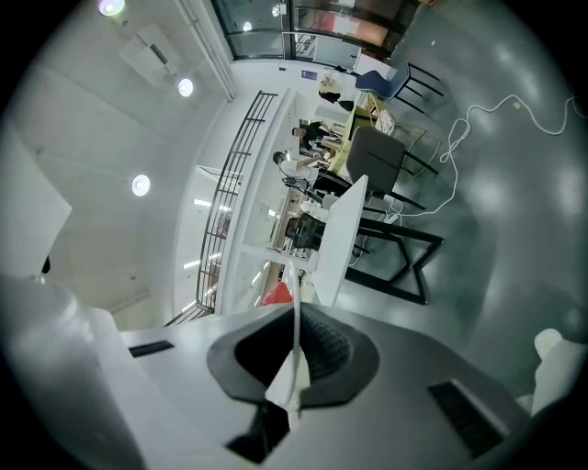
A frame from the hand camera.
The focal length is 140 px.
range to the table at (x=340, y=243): 74.6 cm
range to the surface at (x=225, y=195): 399.0 cm
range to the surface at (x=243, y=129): 387.7 cm
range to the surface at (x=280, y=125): 366.3 cm
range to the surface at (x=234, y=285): 399.6 cm
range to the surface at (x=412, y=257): 99.9 cm
